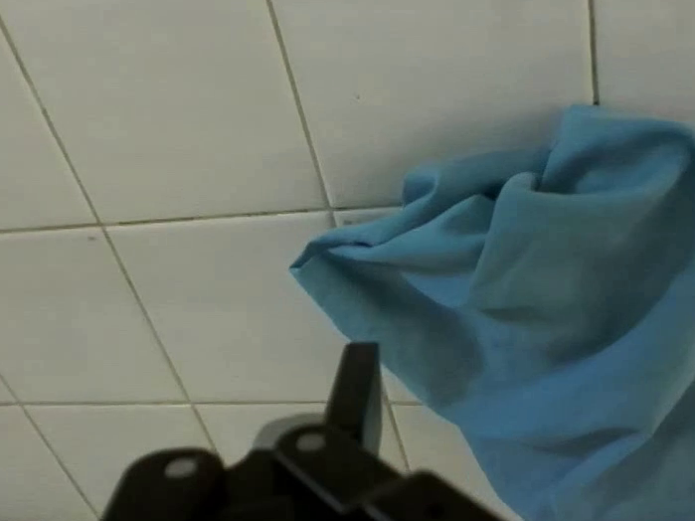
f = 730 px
Query: Compute the depth of point (312,429) in camera coordinates.
Result: 118 millimeters
Query: Tell me which of point (692,225) and point (121,338) is more distant from the lens.
Result: point (121,338)
Query: Measure point (508,441) to point (692,225), straight line.
Result: 113 millimeters
Query: Farther one, point (240,501) or point (508,441)?
Result: point (508,441)
Query: How distant is point (511,88) from point (121,338)?
Result: 242 millimeters
